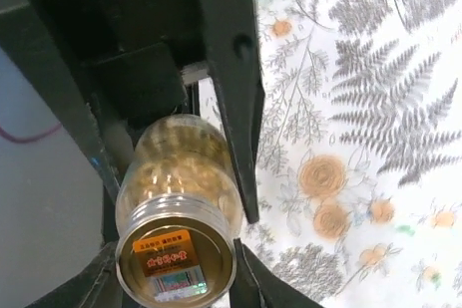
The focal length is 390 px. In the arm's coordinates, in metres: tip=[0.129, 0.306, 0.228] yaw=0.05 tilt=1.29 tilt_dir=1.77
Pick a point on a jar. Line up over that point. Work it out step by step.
Jar: at (179, 207)
Spot straight below the gripper: (179, 252)
Gap right in the image: about 0.013 m
Gap up in the image: about 0.005 m
Image right, in the arm's axes = (cos(yaw), sin(yaw)) = (cos(0.05), sin(0.05)) = (0.999, 0.050)
Image up, in the arm's axes = (-sin(yaw), cos(yaw)) = (-0.050, 0.999)
Move = gap right * image right + gap up * image up = 0.013 * (0.999, 0.050) + 0.005 * (-0.050, 0.999) = (0.013, 0.006) m
New position = tip + move = (0.129, 0.306) + (0.013, 0.006) = (0.142, 0.312) m
Length of the move = sqrt(0.013^2 + 0.006^2) = 0.014 m
Lined up before moving (within 0.02 m)? 0.014 < 0.02, so yes
